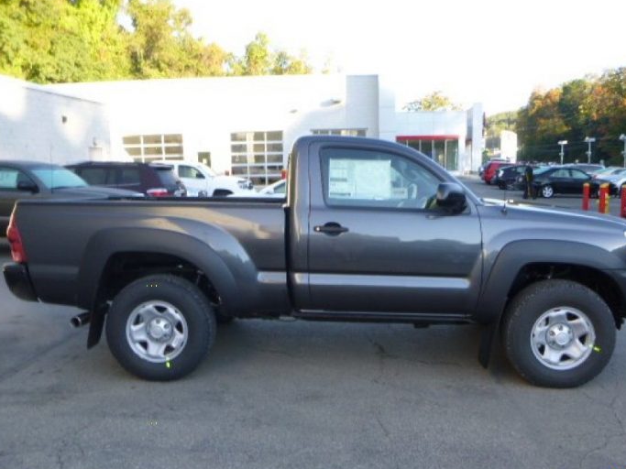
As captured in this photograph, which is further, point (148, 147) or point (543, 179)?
point (148, 147)

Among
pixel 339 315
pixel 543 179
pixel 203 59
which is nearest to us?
pixel 339 315

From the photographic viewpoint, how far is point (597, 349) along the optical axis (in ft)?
13.5

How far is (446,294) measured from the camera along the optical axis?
4.16 metres

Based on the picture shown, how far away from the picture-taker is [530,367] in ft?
13.7

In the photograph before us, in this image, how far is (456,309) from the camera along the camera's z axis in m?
4.19

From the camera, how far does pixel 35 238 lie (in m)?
4.47

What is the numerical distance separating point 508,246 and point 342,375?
1688 millimetres

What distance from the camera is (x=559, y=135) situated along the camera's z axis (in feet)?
251

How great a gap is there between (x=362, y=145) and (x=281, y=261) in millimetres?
1128

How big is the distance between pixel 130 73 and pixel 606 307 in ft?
176

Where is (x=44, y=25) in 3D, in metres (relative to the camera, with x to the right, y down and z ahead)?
(-17.28, -13.49, 36.23)

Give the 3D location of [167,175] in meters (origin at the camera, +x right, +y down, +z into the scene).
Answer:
(-3.44, -1.40, 13.17)

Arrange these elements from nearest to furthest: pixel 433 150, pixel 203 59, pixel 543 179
1. pixel 543 179
2. pixel 433 150
3. pixel 203 59

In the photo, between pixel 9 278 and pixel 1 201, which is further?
pixel 1 201

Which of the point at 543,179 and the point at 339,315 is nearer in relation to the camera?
the point at 339,315

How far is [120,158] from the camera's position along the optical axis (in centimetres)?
3091

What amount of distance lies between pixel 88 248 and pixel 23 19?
36662 mm

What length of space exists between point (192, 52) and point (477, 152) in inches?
1212

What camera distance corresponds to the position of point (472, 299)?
4144mm

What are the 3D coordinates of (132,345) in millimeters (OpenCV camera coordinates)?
(-1419, 876, 4383)

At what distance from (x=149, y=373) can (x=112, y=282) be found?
2.79 feet

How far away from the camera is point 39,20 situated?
35.4 metres
